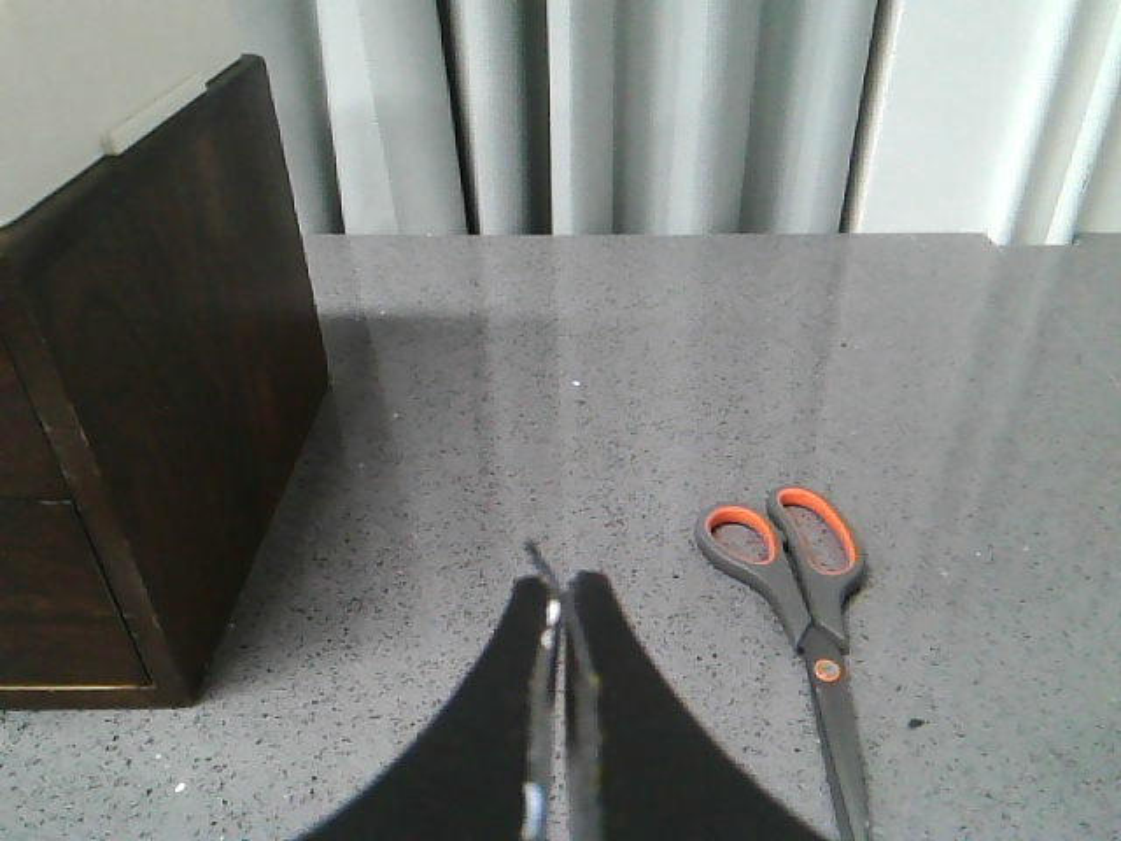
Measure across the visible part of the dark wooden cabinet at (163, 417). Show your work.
Actual size ~ 23.6 cm
Opposite edges: (163, 123), (163, 706)
Size in pixels = 706 - 123 = 583 px
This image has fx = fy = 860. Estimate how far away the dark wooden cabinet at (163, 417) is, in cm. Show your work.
Depth = focal length * actual size / size in pixels = 860 * 23.6 / 583 = 34.8 cm
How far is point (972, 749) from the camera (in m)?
0.343
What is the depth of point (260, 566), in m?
0.432
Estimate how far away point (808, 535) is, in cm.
44.2
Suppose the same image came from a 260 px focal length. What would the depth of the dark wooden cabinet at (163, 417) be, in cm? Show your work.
Depth = focal length * actual size / size in pixels = 260 * 23.6 / 583 = 10.5 cm
